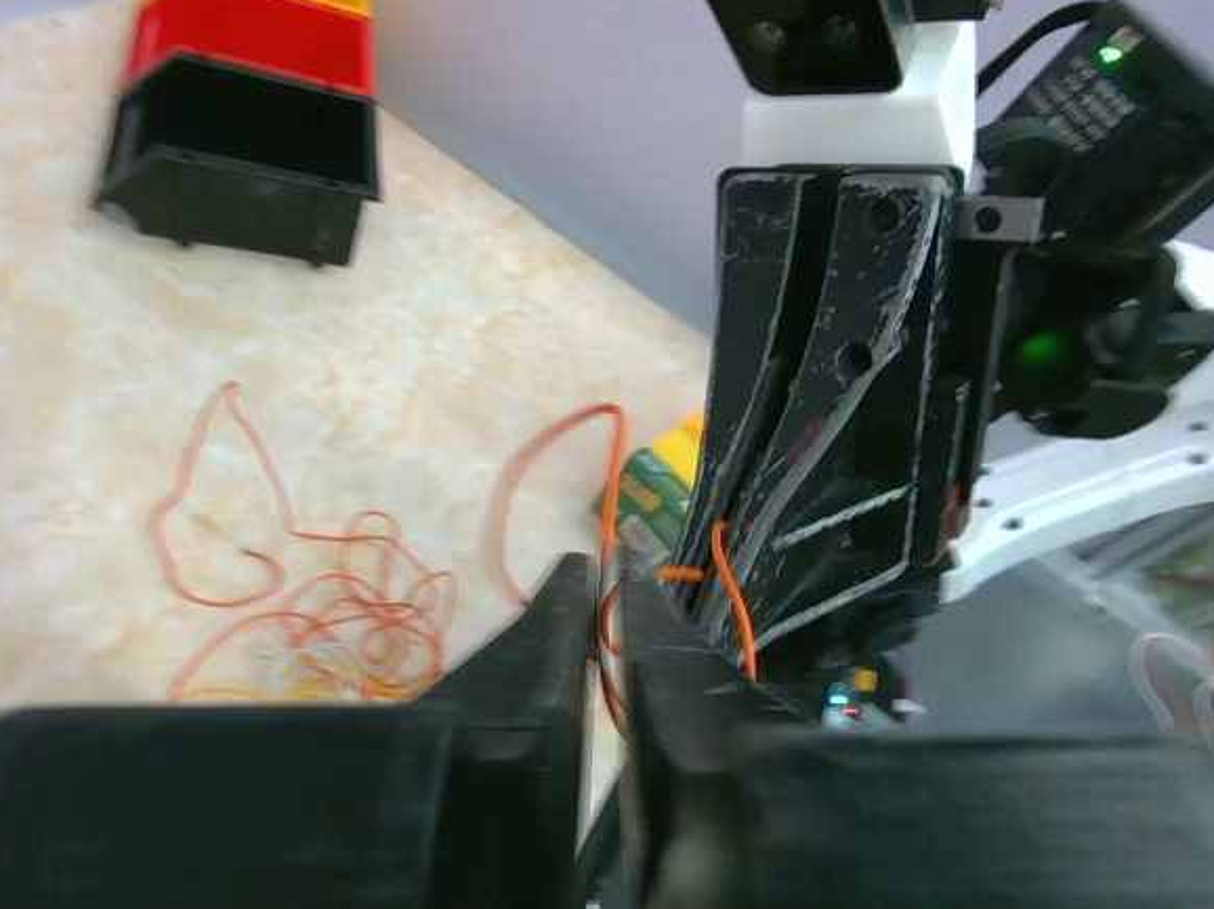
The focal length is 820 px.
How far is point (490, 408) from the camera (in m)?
0.604
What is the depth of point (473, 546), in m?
0.531
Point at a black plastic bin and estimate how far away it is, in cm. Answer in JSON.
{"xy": [223, 133], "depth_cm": 62.2}
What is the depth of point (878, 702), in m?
0.585
